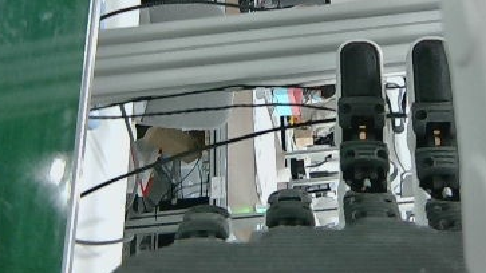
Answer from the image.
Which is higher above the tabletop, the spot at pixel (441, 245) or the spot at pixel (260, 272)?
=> spot at pixel (441, 245)
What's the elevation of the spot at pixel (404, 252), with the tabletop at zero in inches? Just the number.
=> 5.8
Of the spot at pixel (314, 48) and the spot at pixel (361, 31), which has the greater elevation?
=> spot at pixel (361, 31)
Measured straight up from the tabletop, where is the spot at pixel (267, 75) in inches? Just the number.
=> 3.8
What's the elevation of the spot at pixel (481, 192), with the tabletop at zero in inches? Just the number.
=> 6.2
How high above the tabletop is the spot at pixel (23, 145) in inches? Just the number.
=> 0.0
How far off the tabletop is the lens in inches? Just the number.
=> 5.1
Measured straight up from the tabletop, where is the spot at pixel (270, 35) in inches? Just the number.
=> 4.0
